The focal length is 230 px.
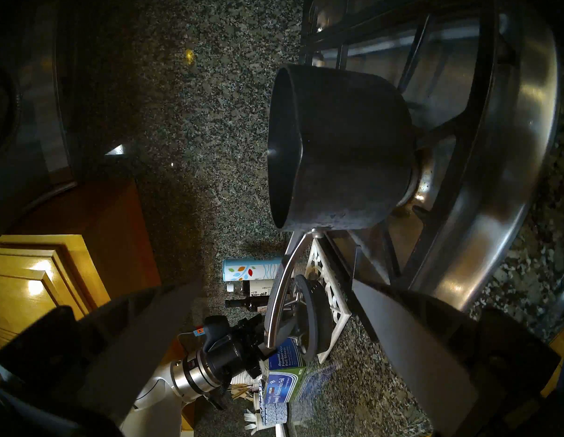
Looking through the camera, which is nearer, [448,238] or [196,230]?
[448,238]

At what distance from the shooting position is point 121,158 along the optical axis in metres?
0.56

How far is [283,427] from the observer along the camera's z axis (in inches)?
32.75

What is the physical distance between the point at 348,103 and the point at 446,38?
9.3cm

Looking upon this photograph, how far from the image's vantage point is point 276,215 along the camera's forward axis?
26.6 cm

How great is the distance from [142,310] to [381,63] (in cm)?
28.0

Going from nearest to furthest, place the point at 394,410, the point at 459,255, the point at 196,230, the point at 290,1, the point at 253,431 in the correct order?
1. the point at 459,255
2. the point at 394,410
3. the point at 290,1
4. the point at 196,230
5. the point at 253,431

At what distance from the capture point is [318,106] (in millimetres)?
143

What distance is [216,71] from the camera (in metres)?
0.51

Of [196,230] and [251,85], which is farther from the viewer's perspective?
[196,230]

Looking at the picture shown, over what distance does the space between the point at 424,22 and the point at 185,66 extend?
53.1 cm

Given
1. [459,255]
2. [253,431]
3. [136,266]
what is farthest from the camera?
[253,431]

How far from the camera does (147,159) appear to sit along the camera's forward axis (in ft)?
1.90

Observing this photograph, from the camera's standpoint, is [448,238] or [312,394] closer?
[448,238]

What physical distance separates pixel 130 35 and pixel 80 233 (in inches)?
18.07

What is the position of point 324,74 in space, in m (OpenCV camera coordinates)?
(0.030, -0.102, 0.153)

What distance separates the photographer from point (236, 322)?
3.223ft

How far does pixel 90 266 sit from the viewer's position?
0.40 meters

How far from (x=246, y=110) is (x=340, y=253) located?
1.446 ft

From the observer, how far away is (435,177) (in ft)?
0.55

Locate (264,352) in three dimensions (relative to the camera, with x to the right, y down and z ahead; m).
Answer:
(-0.030, 0.230, 0.373)

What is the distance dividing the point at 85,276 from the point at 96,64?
49.7cm

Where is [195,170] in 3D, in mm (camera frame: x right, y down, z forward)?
(-241, -135, 620)
